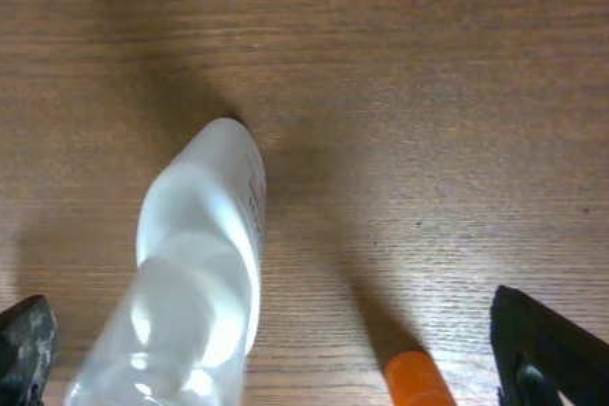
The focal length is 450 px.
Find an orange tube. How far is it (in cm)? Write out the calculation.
Pixel: (417, 386)
Edges: (386, 378), (442, 378)
Span in pixels = 442 - 386 = 56 px
Actual span: about 2.7 cm
Depth = focal length * actual span / span in pixels = 450 * 2.7 / 56 = 21.7 cm
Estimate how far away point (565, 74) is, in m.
0.193
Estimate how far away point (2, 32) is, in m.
0.199
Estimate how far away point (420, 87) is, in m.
0.197
